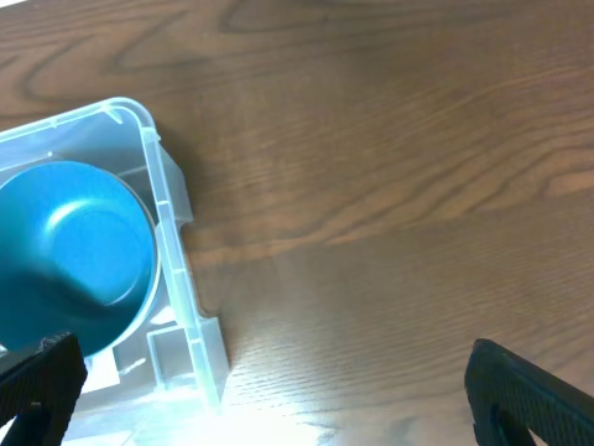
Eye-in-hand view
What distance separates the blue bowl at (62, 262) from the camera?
395 millimetres

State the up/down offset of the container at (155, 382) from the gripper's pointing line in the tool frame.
Down by 251 millimetres

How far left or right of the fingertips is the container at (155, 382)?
Left by 119 millimetres

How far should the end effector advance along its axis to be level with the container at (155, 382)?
234 millimetres

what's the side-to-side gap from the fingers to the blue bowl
Left by 206 millimetres

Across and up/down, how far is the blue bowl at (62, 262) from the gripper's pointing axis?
Left by 206 millimetres, down by 129 millimetres

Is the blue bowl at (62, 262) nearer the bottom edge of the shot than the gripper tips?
No

